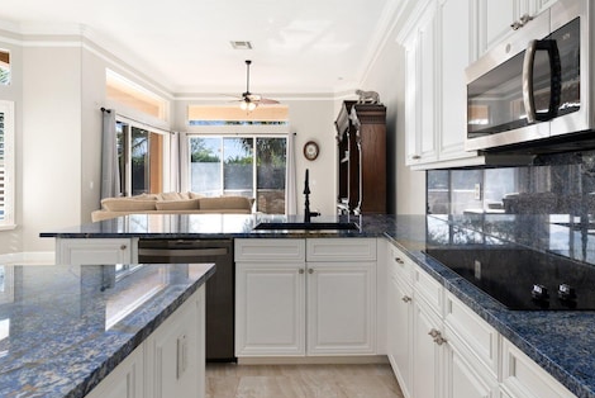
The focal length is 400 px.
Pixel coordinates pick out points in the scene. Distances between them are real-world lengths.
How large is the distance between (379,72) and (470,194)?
11.0 feet

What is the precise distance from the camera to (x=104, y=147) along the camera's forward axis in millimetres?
5629

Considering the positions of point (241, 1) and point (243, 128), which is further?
point (243, 128)

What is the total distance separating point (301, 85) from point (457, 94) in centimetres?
620

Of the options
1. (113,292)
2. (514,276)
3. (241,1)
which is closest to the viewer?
(113,292)

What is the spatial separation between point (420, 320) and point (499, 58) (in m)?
1.10

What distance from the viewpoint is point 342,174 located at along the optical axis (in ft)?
20.6

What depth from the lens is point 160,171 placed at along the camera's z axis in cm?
818

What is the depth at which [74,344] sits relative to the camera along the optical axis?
2.60 feet

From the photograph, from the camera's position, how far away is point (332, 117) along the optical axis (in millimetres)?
8143

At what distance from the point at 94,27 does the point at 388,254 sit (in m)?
4.72

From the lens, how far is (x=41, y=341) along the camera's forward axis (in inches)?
31.4

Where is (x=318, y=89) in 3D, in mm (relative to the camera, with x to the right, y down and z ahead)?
(431, -2213, 8021)

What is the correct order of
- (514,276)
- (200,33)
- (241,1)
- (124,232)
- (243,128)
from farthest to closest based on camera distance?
(243,128), (200,33), (241,1), (124,232), (514,276)

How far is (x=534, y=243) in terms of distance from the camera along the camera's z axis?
174 cm

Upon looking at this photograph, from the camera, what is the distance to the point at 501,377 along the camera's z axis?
100 cm

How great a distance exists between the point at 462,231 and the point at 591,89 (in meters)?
1.53

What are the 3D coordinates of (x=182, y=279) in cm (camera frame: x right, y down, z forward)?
(-35, 25, 129)

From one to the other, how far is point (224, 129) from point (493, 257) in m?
7.41

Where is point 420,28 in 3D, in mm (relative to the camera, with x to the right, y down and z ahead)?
(781, -1076, 2465)

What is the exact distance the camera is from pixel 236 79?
753 centimetres

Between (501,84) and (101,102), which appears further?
(101,102)

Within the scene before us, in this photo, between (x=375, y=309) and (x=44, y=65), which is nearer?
(x=375, y=309)
